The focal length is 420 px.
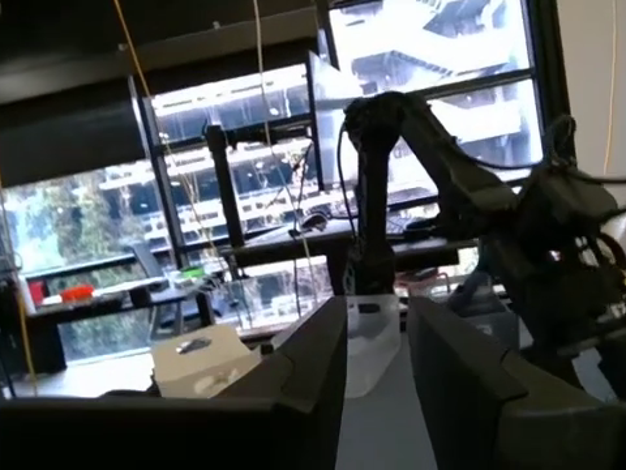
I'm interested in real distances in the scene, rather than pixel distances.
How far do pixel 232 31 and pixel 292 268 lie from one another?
7.770 feet

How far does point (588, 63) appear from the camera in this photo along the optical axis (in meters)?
2.710

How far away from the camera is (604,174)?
2.797 m

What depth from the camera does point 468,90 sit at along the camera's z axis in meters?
3.113

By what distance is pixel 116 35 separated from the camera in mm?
3074

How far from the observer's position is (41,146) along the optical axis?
3.236 meters

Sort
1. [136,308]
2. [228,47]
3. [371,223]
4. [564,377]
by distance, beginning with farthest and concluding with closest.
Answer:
[228,47] → [136,308] → [371,223] → [564,377]

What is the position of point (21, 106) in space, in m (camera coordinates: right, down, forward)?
(-2.136, -0.942, 3.204)

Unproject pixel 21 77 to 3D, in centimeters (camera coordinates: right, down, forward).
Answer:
(-209.0, -112.9, 313.8)

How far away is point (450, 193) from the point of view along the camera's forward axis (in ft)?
1.535

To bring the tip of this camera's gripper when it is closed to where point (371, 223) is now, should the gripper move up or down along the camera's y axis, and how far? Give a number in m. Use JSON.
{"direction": "up", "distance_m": 0.038}

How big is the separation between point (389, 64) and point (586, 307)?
10.205 feet

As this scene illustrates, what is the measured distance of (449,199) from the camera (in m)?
0.472

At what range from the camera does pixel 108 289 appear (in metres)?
2.437

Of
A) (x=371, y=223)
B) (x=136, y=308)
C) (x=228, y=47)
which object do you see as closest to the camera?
(x=371, y=223)

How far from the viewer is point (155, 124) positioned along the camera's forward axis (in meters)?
3.194

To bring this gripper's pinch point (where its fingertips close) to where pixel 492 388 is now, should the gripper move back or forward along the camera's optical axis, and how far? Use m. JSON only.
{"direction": "back", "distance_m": 0.049}

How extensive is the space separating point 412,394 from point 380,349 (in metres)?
0.094

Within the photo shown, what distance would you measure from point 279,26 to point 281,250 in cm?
229.9

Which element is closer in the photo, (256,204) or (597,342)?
(597,342)

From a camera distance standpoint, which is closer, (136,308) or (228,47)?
(136,308)

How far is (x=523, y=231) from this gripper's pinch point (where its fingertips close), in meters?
0.328

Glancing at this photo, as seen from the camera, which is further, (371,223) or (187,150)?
(187,150)

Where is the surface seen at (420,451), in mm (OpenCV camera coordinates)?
(108, 217, 415)

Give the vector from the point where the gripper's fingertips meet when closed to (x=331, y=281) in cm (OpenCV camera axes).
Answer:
(4.3, 12.1, 117.6)

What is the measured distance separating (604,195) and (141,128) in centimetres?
330.2

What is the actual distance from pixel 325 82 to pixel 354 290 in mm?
939
